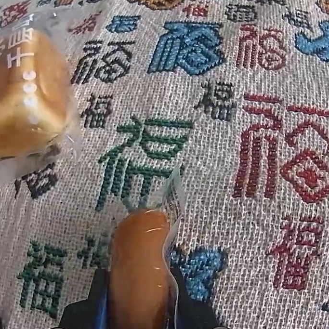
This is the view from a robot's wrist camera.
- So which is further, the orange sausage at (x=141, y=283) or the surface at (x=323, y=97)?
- the surface at (x=323, y=97)
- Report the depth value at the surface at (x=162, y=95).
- 6.2 inches
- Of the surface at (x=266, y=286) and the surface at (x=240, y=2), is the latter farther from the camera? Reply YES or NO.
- YES
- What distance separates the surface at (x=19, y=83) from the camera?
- 5.1 inches
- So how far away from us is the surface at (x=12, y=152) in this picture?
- 5.4 inches
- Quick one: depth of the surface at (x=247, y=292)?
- 4.3 inches
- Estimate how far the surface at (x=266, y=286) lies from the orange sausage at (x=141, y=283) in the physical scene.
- 2.1 inches
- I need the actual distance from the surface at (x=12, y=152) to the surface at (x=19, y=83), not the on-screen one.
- 1.4 inches
